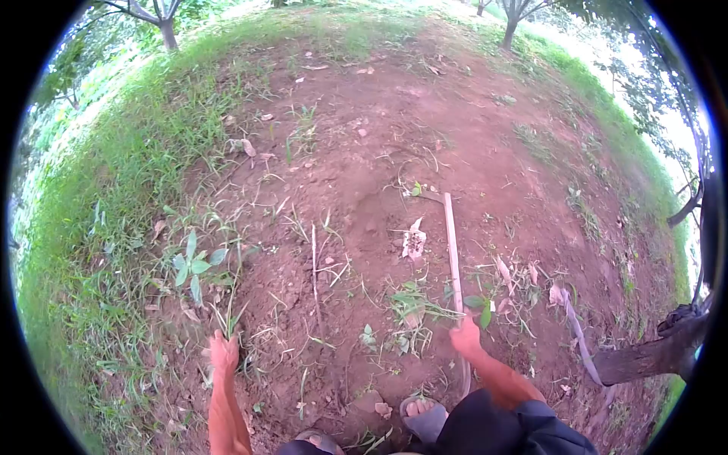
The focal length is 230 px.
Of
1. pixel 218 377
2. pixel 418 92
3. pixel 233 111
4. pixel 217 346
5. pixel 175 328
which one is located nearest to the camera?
pixel 218 377

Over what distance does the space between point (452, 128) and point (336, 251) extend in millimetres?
845

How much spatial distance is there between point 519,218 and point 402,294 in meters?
0.602

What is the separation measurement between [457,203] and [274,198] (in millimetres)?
638

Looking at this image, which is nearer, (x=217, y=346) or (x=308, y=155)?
(x=217, y=346)

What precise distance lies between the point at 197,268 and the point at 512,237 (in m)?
1.019

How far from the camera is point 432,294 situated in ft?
2.133

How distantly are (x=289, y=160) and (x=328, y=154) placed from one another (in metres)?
0.152

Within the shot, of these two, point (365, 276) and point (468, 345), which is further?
point (365, 276)

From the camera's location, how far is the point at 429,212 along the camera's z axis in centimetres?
76.3

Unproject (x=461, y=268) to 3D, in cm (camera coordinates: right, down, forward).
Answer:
(30.4, 12.2, 67.4)

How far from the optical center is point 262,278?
0.590 meters

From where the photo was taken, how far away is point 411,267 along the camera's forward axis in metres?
0.679

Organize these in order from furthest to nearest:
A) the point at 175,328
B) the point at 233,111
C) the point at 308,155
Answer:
the point at 233,111, the point at 308,155, the point at 175,328

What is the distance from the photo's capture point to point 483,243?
73.0cm

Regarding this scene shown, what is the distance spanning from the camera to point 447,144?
3.073ft

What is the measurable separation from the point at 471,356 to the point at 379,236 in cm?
41.1

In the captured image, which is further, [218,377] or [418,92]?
[418,92]

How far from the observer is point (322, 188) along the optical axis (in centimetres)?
70.2

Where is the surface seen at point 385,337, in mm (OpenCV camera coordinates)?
(58, 284, 569)

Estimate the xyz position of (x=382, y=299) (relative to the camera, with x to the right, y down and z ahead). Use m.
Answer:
(0.051, 0.189, 0.611)

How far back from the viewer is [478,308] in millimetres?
628

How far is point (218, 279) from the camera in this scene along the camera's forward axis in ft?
1.889
